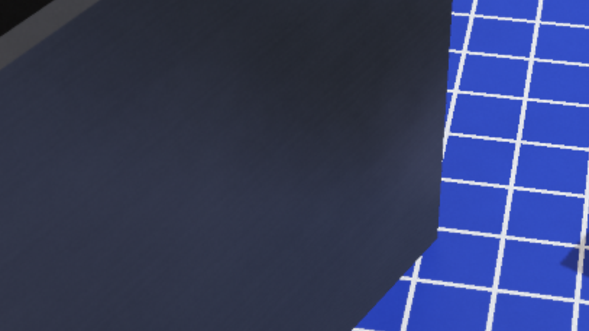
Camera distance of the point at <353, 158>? Approximately 40.8 centimeters.
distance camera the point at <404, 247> Roughly 46.3 centimeters from the viewpoint.
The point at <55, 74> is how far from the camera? I'd say 28.3 centimeters.
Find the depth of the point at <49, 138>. Around 28.9 centimeters.
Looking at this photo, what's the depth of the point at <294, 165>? Somewhere near 38.0 centimeters.
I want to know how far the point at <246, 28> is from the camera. Maybe 33.6 centimeters.
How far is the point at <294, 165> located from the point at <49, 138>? It comes to 10.3 centimeters.
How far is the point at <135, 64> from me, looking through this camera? It's 30.4 centimeters away.
